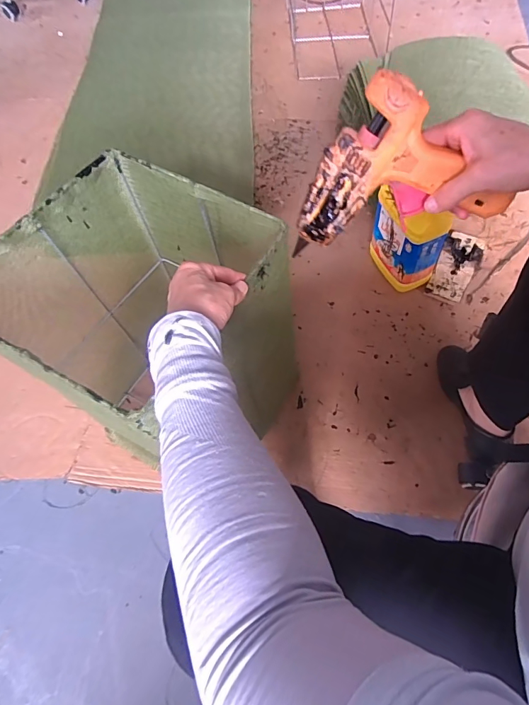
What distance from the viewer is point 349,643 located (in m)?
0.174

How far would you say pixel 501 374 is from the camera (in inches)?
24.91

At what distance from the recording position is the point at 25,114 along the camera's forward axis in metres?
1.300

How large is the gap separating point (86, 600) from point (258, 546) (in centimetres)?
67.2

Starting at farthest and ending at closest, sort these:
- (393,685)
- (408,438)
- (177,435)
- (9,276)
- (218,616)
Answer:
(408,438) → (9,276) → (177,435) → (218,616) → (393,685)

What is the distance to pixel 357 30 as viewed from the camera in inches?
52.34

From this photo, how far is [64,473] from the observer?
824 millimetres

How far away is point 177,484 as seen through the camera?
0.244 meters

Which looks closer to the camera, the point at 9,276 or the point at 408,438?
the point at 9,276

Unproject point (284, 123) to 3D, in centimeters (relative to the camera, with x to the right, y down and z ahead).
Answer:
(6.7, -64.4, 116.8)

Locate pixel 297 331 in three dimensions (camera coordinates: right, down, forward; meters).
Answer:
(0.078, -0.043, 0.878)

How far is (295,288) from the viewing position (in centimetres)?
91.0

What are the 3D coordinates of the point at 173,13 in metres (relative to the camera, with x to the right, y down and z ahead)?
(-0.275, -1.092, 1.385)

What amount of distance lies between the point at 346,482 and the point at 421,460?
143 millimetres

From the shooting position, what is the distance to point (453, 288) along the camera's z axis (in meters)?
0.854

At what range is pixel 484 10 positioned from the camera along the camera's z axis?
1311 mm

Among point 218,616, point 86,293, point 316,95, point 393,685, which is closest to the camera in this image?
point 393,685

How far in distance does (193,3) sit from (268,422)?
1.458m

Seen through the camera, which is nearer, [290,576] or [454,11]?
[290,576]

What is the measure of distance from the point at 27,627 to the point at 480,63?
4.503 feet

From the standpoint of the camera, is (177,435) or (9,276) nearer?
(177,435)

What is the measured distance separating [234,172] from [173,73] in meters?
0.462

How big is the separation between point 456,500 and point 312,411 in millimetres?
304
